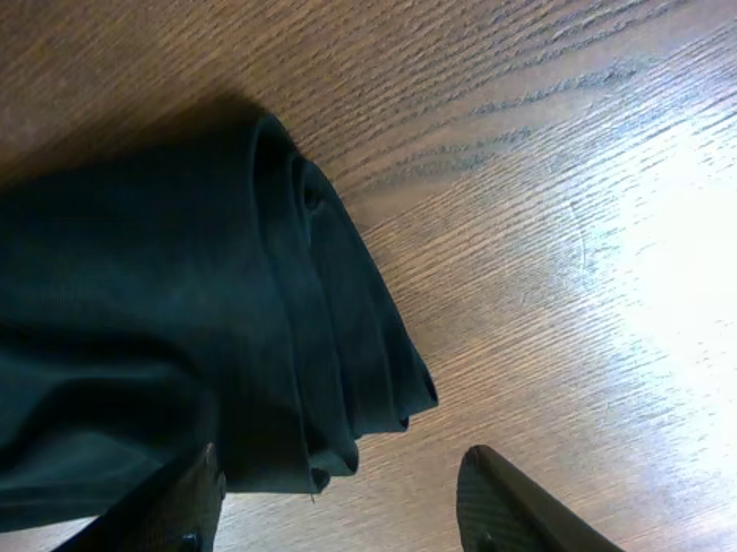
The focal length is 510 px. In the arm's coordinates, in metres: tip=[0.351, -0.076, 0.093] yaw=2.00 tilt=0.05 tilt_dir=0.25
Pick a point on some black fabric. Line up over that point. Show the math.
Black fabric: at (133, 313)
Going straight down, the gripper lands at: (341, 265)
Offset right in the image: about -0.071 m
Offset up in the image: about -0.017 m
Image right, in the arm's axes = (cos(yaw), sin(yaw)) = (cos(2.00), sin(2.00)) = (-0.416, 0.909)
Image up, in the arm's axes = (-sin(yaw), cos(yaw)) = (-0.909, -0.416)
Move = offset right * image right + offset up * image up = -0.071 * (-0.416, 0.909) + (-0.017) * (-0.909, -0.416) = (0.045, -0.057) m
Target = tip + move = (0.351, -0.076) + (0.045, -0.057) = (0.396, -0.133) m
Distance to move = sqrt(0.045^2 + (-0.057)^2) = 0.073 m
Lined up before the move (within 0.02 m)? 0.073 >= 0.02, so no
